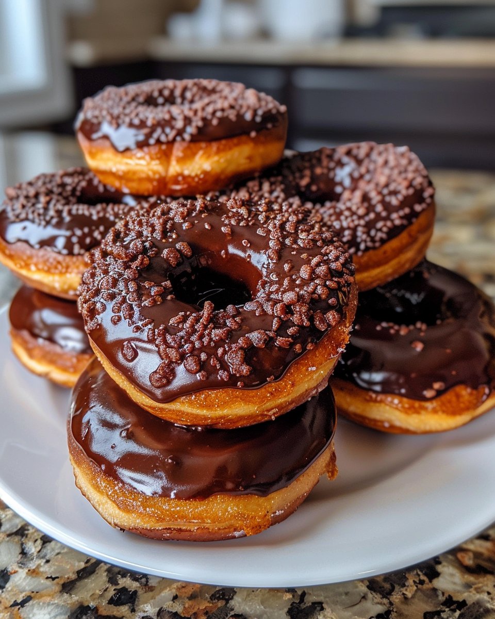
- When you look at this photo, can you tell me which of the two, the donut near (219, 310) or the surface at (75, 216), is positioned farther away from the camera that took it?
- the surface at (75, 216)
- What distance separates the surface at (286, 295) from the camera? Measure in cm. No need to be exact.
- 30 centimeters
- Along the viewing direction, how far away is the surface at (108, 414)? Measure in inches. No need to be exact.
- 12 inches
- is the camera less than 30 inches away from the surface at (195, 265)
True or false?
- true
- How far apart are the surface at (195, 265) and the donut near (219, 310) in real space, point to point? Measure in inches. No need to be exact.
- 1 inch
